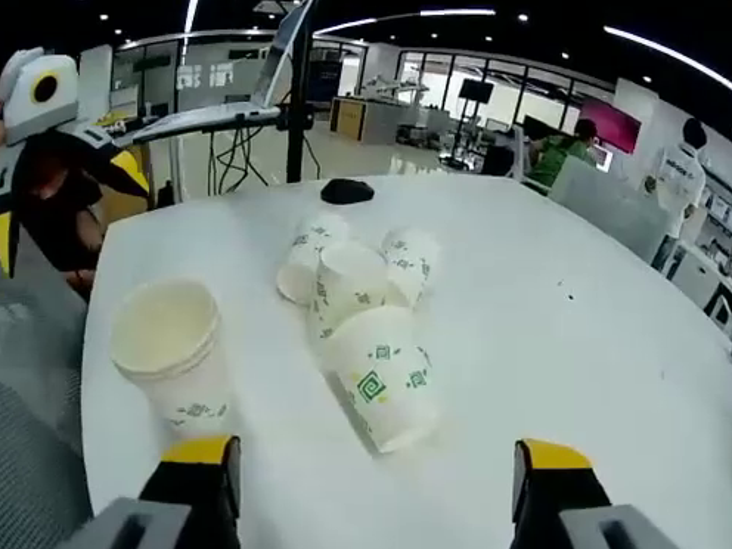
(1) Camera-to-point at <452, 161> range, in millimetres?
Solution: 4208 millimetres from the camera.
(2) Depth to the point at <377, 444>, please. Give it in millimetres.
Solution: Estimated at 185 millimetres.
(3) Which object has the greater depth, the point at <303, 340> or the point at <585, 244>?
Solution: The point at <585, 244> is more distant.
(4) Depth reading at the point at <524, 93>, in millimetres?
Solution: The point at <524, 93> sits about 3965 millimetres away.
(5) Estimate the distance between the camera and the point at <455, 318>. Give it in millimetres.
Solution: 333 millimetres from the camera.
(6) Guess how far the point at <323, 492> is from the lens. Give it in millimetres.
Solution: The depth is 165 millimetres.
